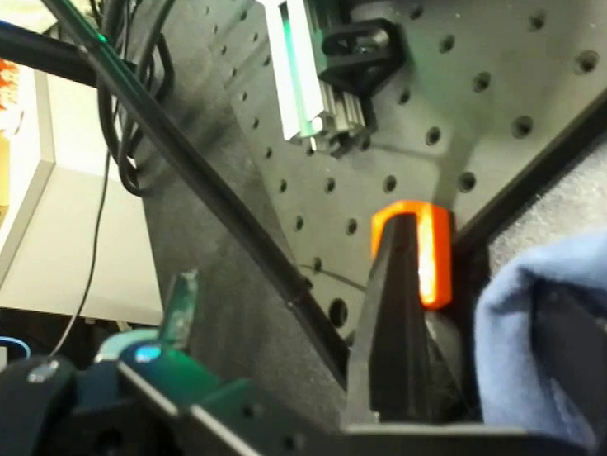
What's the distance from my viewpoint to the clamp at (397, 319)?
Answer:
20.6 centimeters from the camera.
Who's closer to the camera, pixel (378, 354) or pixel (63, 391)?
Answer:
Pixel (63, 391) sits closer.
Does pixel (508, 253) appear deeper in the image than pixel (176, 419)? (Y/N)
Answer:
Y.
